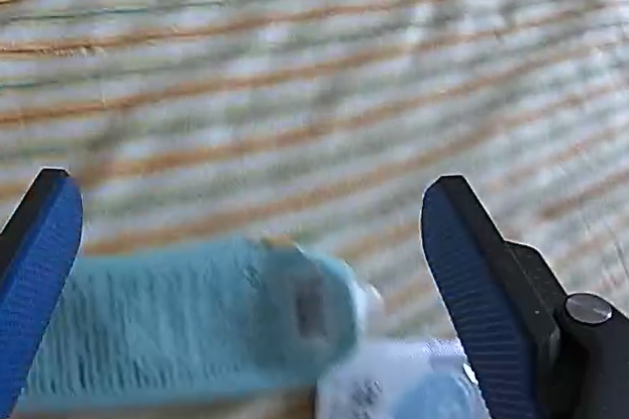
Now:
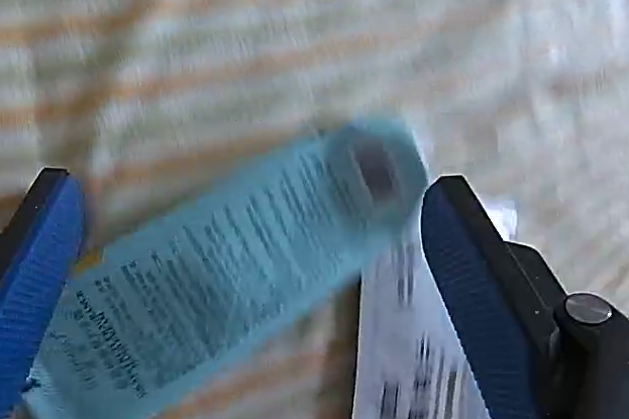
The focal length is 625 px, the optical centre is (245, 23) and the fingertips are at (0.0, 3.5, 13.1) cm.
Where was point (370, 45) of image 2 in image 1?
[336, 190]
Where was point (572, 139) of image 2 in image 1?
[566, 259]
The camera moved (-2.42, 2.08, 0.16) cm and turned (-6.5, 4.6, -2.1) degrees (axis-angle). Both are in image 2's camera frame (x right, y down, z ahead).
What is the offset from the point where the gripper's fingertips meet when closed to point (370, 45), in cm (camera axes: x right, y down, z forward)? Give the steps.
Same point in image 1: (336, 190)
Lens distortion: small
With the camera's turn undone = (336, 190) rotated by (6.5, -4.6, 2.1) degrees = (279, 117)
Shift in x = 279 - 370 = -91 px
Pixels from centre = 279 - 245 = 34 px
Depth = (focal length * move right - pixels from centre * move ahead) / shift = (625 * (-2.42) - 34 * 0.16) / (-91) = (-1512.5 - 5.44) / (-91) = -1517.94 / (-91) = 16.7 cm
Right of the camera = (x - centre x) * depth / focal length = (370 - 245) * 16.7 / 625 = 3.3 cm
Down from the camera = (y - centre y) * depth / focal length = (45 - 23) * 16.7 / 625 = 0.6 cm
Offset = (right, down, depth) - fingertips = (3.3, 0.6, 16.7) - (0.0, 3.5, 13.1) = (3.3, -2.9, 3.6) cm
Would closing now pinch that exact spot? no
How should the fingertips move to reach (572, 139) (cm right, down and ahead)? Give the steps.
Same point in image 1: (566, 259)
Lens distortion: significant, but it mostly cancels in the depth
With the camera's turn undone = (566, 259) rotated by (6.5, -4.6, 2.1) degrees = (488, 184)
Shift in x = 488 - 572 = -84 px
Pixels from centre = 488 - 245 = 243 px
Depth = (focal length * move right - pixels from centre * move ahead) / shift = (625 * (-2.42) - 243 * 0.16) / (-84) = (-1512.5 - 38.88) / (-84) = -1551.38 / (-84) = 18.5 cm
Right of the camera ~ 10.9 cm
Down from the camera ~ 3.9 cm
Offset = (right, down, depth) - fingertips = (10.9, 3.9, 18.5) - (0.0, 3.5, 13.1) = (10.9, 0.4, 5.4) cm
Would closing now pinch that exact spot? no
